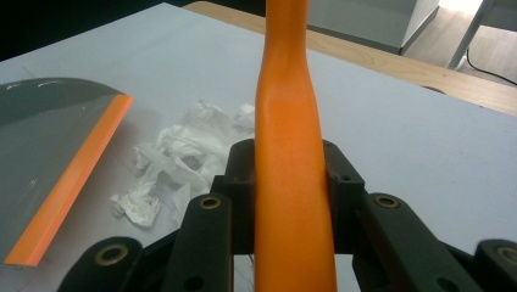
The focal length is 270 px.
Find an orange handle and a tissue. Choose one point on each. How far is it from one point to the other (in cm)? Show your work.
Orange handle: at (295, 267), depth ~ 6.9 cm
Tissue: at (185, 156), depth ~ 22.2 cm
Offset in the image plane ~ 7.4 cm
Depth offset = 22.2 - 6.9 = 15.3 cm
Straight-line distance = sqrt(offset in the image plane**2 + depth offset**2) = sqrt(7.4**2 + 15.3**2) = 17.0 cm
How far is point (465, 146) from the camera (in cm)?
25.3
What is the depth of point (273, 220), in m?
0.07
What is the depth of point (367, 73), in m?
0.35
